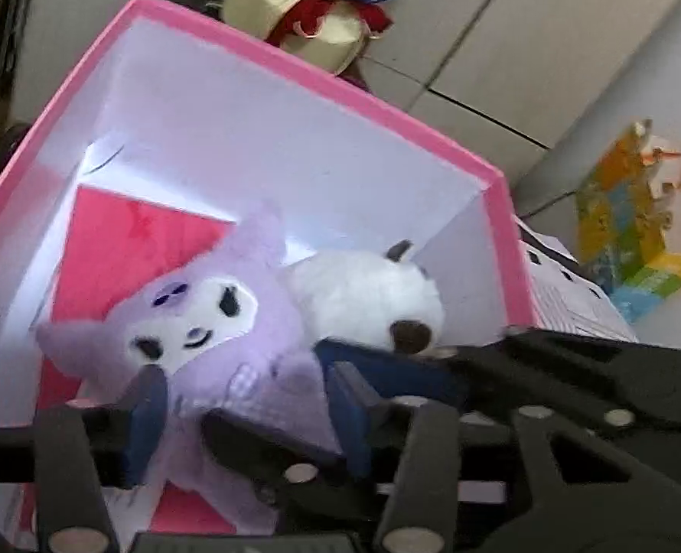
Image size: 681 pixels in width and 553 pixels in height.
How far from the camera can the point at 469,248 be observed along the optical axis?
0.971 feet

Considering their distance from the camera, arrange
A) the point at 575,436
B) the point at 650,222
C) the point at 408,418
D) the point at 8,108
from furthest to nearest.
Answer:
the point at 8,108 → the point at 650,222 → the point at 408,418 → the point at 575,436

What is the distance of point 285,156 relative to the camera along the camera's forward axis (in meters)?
0.291

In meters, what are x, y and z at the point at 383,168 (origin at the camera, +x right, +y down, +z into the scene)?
(0.023, -0.056, 0.293)

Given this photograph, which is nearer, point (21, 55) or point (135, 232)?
point (135, 232)

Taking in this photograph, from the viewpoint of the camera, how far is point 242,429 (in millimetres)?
148

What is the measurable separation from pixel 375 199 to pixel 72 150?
0.523ft

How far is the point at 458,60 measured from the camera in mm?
983

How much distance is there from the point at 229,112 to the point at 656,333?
2.712 feet

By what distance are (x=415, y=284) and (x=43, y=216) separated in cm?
17.0

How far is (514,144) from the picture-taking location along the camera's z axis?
1.160m

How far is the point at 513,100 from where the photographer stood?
1.066 metres

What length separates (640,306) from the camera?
84.4cm

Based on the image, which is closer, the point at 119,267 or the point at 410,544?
the point at 410,544

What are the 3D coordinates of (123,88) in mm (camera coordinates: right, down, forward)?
(-107, -95, 262)

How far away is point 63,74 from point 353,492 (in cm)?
101.4

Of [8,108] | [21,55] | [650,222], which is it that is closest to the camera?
[650,222]

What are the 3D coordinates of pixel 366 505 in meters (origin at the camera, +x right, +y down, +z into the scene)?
(0.007, 0.050, 0.117)

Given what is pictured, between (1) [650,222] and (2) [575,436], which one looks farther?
(1) [650,222]

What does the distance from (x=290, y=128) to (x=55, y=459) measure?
0.228 m

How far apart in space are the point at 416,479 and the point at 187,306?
0.119 meters

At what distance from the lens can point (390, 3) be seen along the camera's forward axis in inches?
34.75

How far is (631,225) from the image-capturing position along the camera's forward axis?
0.805 metres
